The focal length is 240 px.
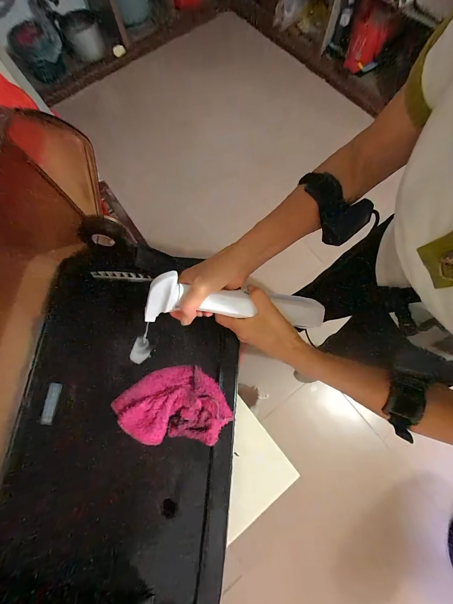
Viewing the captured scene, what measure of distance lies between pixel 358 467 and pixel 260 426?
1.46 meters

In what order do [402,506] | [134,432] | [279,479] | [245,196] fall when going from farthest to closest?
1. [402,506]
2. [245,196]
3. [279,479]
4. [134,432]

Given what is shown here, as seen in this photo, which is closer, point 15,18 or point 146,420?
point 146,420

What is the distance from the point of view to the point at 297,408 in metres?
1.64

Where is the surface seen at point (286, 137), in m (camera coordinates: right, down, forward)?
(0.207, -0.570, 0.842)

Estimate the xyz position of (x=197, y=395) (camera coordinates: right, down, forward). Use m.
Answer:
(-0.042, 0.138, 0.359)

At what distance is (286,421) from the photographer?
5.340 feet

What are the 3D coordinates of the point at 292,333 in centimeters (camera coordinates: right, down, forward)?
(8.6, 4.1, 31.5)

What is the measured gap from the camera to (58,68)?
56.94 inches

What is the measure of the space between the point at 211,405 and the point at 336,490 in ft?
5.20

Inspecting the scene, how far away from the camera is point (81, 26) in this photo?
4.398 ft

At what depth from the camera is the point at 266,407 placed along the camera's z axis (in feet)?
3.45

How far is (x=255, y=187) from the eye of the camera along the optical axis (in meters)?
0.96

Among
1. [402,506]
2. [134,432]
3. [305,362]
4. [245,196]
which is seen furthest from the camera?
[402,506]

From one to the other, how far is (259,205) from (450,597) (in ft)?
6.14

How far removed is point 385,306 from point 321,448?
1.55 m

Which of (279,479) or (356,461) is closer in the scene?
(279,479)

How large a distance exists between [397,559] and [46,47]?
128.77 inches

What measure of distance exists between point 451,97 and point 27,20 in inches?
80.84

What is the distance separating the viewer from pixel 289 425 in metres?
1.62

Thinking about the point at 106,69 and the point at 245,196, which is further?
the point at 106,69

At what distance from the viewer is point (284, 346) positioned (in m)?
0.32

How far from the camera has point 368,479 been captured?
4.639 feet
